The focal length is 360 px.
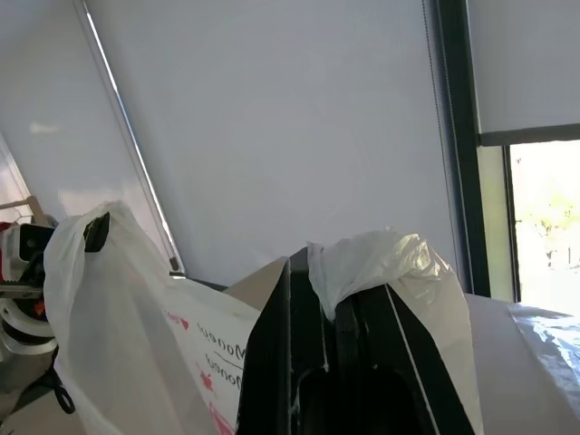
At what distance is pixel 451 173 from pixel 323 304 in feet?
2.751

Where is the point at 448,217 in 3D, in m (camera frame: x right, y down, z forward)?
(0.392, -0.001, 0.858)

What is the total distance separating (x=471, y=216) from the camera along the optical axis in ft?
2.679

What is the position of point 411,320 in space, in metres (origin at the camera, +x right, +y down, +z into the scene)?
(0.024, 0.020, 0.068)

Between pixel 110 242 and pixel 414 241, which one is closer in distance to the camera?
pixel 414 241

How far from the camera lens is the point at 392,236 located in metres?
0.087

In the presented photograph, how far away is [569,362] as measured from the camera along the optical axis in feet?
1.374

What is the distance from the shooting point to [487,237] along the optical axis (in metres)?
0.817

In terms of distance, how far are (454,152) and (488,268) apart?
289 mm

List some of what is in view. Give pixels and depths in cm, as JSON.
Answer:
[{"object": "bag", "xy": [380, 258], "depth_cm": 7.8}]

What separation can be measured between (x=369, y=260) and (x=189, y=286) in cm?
13.5

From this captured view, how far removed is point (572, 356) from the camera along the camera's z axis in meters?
0.426

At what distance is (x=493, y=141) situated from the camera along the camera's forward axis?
0.743 metres

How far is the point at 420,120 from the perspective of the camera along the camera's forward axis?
31.68 inches

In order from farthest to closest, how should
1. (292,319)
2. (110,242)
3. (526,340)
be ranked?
(526,340) > (110,242) > (292,319)

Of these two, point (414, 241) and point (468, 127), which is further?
point (468, 127)

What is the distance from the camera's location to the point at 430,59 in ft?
2.449
